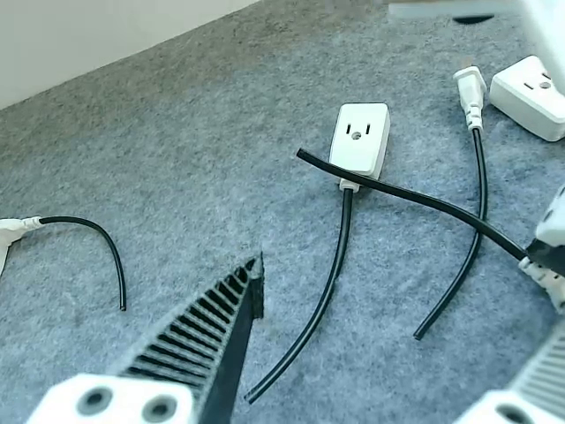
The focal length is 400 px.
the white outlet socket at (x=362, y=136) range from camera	0.232 m
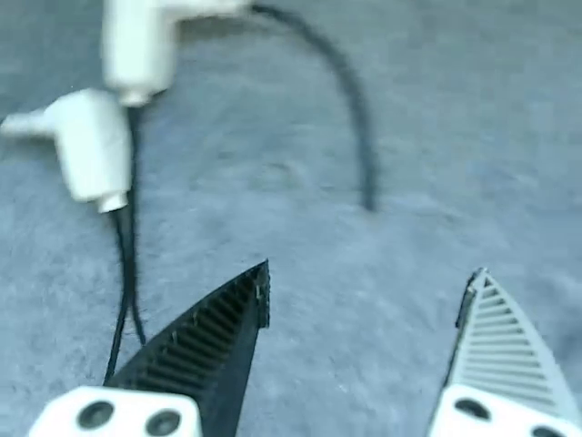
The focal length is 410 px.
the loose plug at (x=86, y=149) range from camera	0.187 m
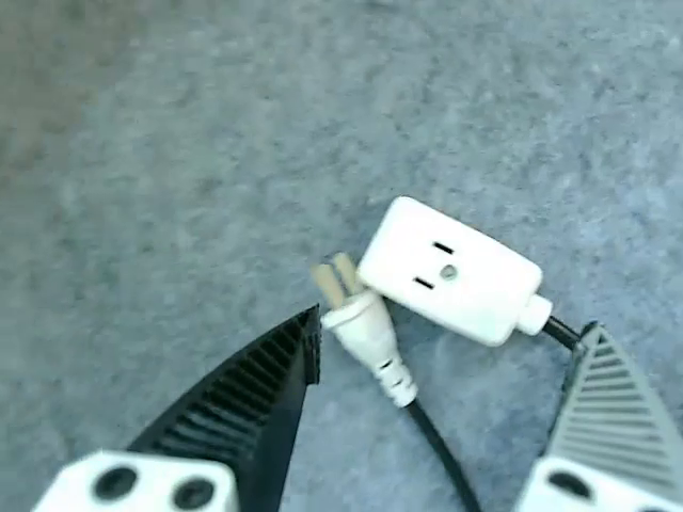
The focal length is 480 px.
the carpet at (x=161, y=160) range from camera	0.179 m
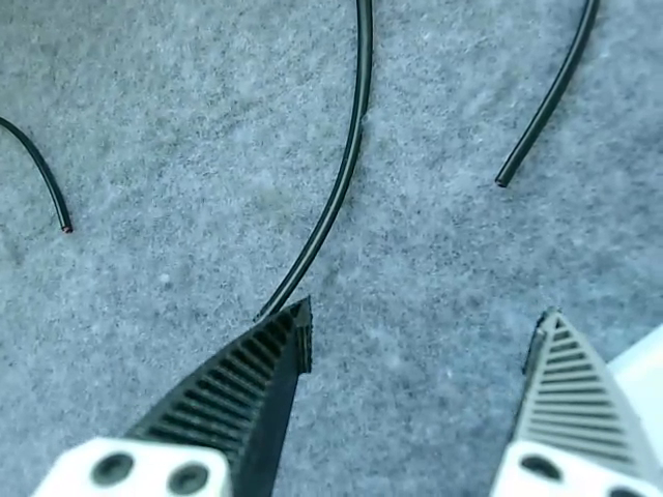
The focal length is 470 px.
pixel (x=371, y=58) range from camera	0.155 m
